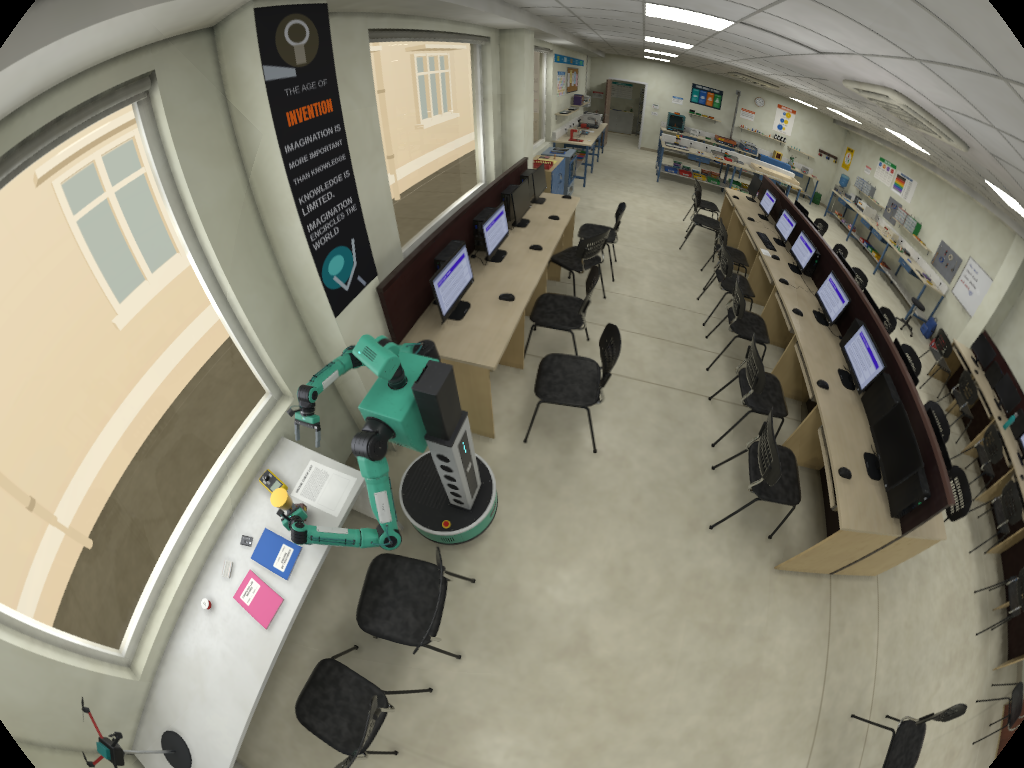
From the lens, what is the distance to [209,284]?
45.99 inches

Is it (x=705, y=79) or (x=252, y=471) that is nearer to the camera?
(x=252, y=471)

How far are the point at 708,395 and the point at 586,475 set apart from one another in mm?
1344

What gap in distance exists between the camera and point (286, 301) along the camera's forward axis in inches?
61.18

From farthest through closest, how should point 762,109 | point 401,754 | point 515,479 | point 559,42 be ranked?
point 762,109 → point 559,42 → point 515,479 → point 401,754

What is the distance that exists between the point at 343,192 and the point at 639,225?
4.726 metres

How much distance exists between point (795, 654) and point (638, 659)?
1.137 meters

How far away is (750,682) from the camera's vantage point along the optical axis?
53.44 inches

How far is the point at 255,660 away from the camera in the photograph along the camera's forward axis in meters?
0.956

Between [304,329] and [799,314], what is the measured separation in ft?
11.732

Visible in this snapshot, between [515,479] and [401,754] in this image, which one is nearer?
[401,754]

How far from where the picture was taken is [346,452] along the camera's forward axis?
2349mm

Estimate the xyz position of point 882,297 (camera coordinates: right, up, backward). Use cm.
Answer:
(686.5, 160.3, -422.2)

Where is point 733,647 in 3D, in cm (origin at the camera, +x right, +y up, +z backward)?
(133.3, -158.5, -153.5)

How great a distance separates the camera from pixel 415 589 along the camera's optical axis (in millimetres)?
1503

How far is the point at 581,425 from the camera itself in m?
2.659

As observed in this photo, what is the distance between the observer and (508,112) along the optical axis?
10.638 ft

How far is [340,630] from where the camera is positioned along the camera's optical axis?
1678 mm

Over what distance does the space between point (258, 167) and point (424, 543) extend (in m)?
2.168

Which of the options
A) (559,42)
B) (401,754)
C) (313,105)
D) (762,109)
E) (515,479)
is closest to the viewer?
(313,105)

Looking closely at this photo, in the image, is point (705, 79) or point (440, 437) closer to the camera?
point (440, 437)

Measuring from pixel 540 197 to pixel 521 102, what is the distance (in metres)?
1.117

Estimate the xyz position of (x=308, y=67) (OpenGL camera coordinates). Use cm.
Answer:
(-77.8, 121.0, -88.4)
